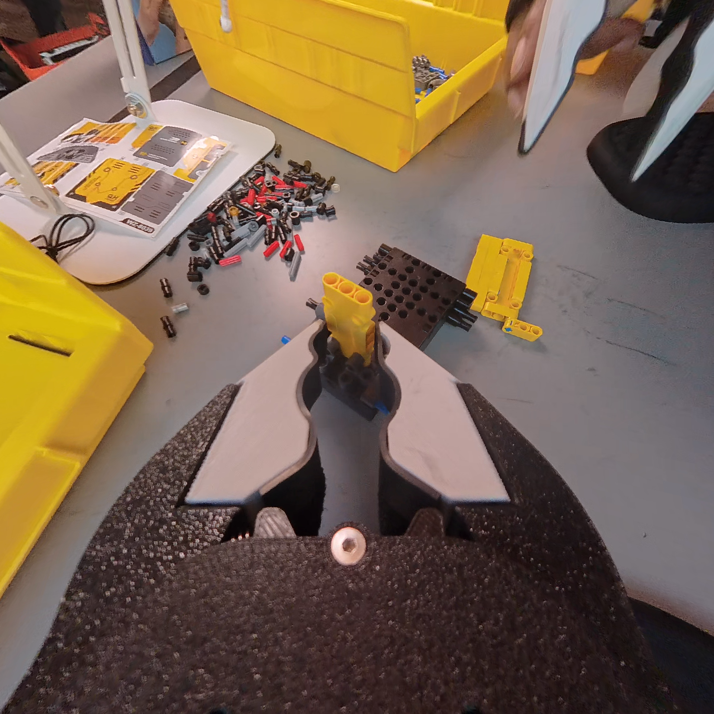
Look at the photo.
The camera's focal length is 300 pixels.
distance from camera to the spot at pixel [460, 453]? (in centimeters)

7.4

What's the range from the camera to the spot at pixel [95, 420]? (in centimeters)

14.6

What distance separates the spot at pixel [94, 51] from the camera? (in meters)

0.398

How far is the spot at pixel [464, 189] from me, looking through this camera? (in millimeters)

269

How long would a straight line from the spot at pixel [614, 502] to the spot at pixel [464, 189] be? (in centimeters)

25.6

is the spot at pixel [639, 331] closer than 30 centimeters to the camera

yes

